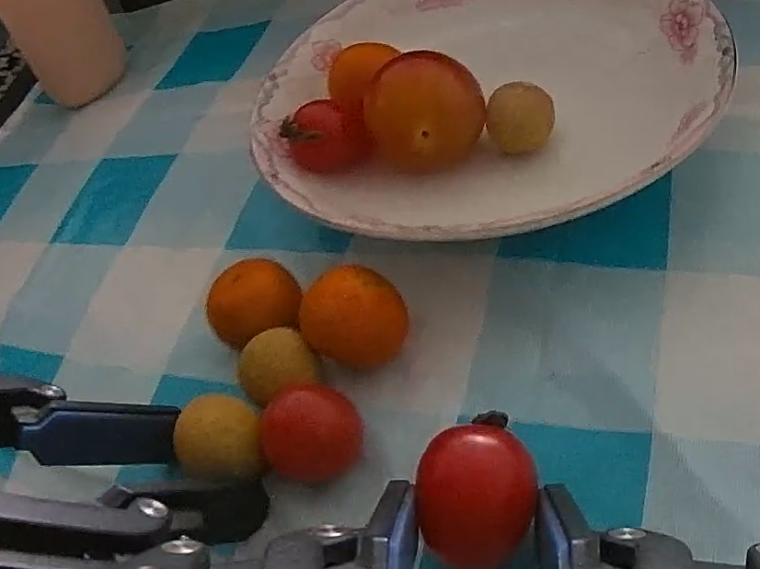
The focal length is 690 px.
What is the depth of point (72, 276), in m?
0.271
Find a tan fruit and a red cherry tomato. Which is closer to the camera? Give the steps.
Tan fruit: at (276, 360), depth ~ 19.9 cm
Red cherry tomato: at (328, 141), depth ~ 23.2 cm
Depths: 19.9 < 23.2
Closer to the camera: tan fruit
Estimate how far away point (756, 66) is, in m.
0.254
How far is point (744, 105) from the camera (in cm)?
24.3
